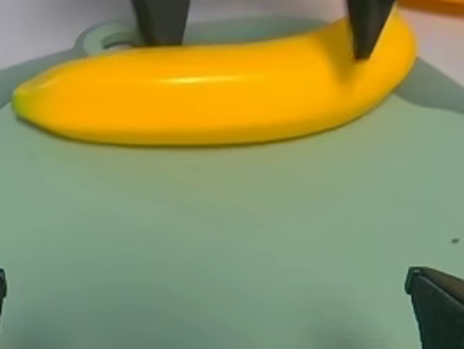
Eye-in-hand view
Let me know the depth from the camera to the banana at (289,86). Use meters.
0.243 meters

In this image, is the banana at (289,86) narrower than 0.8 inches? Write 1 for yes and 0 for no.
0

